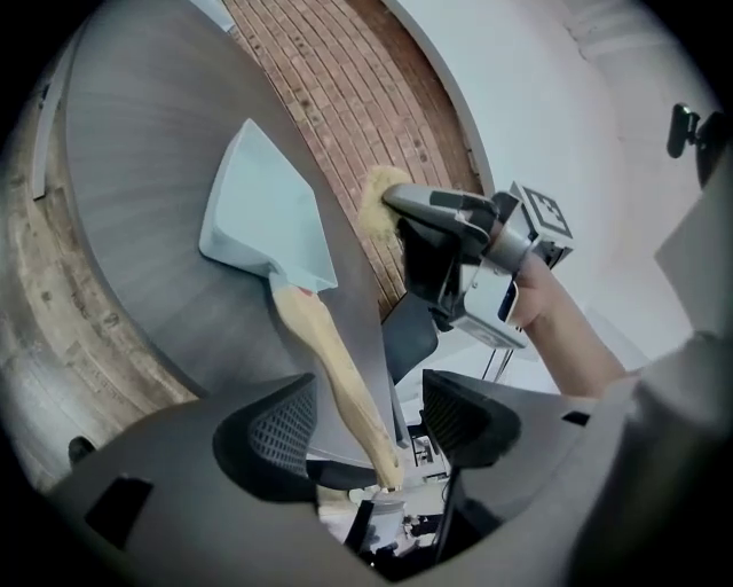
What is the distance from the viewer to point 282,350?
0.136 metres

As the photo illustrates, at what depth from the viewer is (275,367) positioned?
0.121 m

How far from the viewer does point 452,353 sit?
1043mm

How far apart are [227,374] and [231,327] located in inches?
1.26

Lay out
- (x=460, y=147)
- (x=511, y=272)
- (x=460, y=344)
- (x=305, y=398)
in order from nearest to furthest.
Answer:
(x=305, y=398) → (x=511, y=272) → (x=460, y=147) → (x=460, y=344)

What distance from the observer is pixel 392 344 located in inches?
32.82

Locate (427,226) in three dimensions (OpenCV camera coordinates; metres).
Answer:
(0.055, -0.060, 0.151)

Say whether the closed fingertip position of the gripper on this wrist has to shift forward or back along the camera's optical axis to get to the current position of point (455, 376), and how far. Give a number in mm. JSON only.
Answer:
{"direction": "back", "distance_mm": 41}

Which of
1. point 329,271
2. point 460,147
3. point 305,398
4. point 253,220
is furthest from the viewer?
point 460,147

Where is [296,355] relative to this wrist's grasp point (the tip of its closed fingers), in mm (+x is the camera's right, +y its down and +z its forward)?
(-76, 7, 39)

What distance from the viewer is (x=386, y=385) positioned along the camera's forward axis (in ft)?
1.146

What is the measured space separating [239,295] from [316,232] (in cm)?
15.5

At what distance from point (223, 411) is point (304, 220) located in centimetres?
24.9

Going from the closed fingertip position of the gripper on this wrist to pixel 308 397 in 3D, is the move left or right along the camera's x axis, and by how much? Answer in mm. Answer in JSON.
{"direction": "left", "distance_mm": 38}

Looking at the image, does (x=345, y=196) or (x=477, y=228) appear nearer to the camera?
(x=477, y=228)

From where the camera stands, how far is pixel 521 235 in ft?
0.316

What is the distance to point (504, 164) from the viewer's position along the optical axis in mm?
531

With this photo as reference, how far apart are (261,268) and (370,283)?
1.818 feet

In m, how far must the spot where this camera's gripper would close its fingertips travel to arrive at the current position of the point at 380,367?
0.284

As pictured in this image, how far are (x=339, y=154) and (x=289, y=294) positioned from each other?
2.512 feet

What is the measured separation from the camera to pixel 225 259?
10.5 centimetres

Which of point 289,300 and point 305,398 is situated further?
point 289,300

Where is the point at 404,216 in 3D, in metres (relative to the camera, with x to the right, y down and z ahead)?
(0.035, -0.073, 0.158)

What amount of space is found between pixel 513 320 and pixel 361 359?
0.771ft

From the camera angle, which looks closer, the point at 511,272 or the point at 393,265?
the point at 511,272

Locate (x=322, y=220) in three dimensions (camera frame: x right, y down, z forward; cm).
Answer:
(-11.2, -17.0, 39.3)

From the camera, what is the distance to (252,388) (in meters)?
0.096
